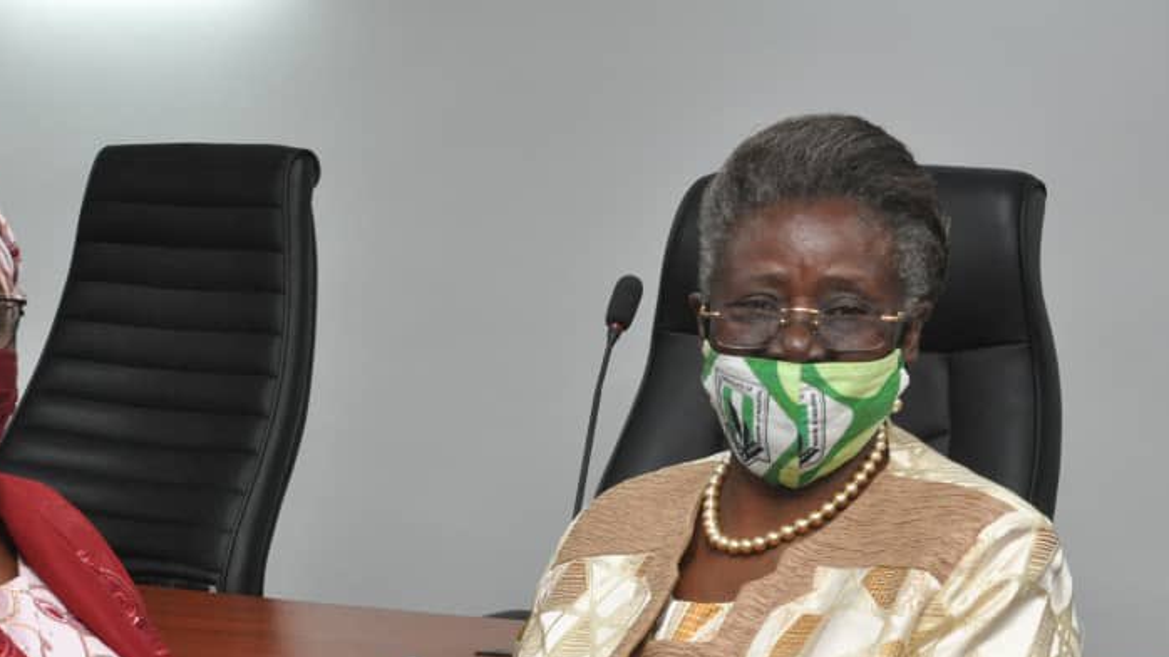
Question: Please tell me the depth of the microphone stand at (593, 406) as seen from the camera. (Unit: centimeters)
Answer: 277.7 centimeters.

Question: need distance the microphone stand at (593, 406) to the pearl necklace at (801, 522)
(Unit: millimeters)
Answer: 842 millimeters.

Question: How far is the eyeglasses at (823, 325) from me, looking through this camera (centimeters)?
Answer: 191.0 centimeters.

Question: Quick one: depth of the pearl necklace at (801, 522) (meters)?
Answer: 1.947 meters.

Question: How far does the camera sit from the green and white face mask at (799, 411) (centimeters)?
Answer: 190.6 centimeters.

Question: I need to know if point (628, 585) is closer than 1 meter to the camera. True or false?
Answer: False.

